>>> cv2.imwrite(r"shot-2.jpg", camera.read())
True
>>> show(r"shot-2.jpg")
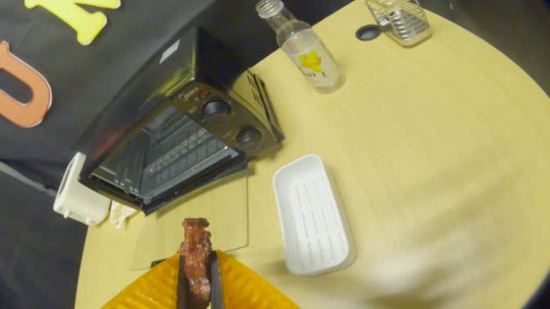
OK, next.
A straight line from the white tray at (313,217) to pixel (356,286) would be 0.121 m long.
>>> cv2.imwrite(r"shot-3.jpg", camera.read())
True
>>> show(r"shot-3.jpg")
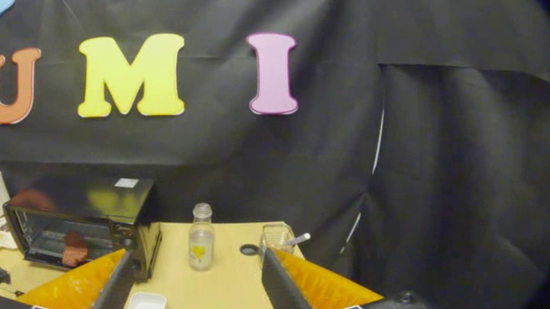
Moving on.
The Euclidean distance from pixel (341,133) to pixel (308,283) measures 0.861 m.
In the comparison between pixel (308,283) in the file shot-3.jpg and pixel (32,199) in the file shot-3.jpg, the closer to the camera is pixel (308,283) in the file shot-3.jpg.
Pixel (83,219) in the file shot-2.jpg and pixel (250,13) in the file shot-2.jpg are 0.817 m apart.
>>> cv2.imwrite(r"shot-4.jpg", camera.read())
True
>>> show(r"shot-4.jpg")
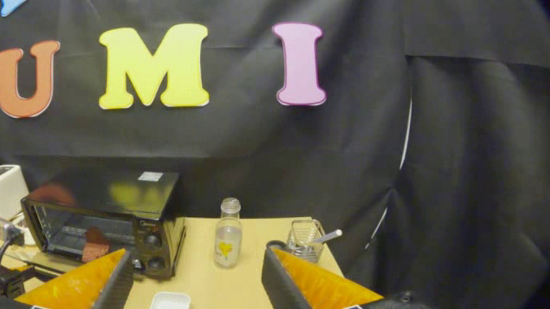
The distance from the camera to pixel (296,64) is 0.768 m.
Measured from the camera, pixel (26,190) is 0.569 m away.
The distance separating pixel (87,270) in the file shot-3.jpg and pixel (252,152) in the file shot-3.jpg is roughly 0.755 m.
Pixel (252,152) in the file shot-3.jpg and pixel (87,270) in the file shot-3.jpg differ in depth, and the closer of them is pixel (87,270) in the file shot-3.jpg.
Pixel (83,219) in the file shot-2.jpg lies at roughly 0.596 m from the camera.
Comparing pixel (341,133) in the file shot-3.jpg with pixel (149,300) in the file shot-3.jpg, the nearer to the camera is pixel (149,300) in the file shot-3.jpg.
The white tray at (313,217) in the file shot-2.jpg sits 0.336 m from the camera.
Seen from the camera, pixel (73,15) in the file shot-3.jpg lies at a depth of 0.544 m.
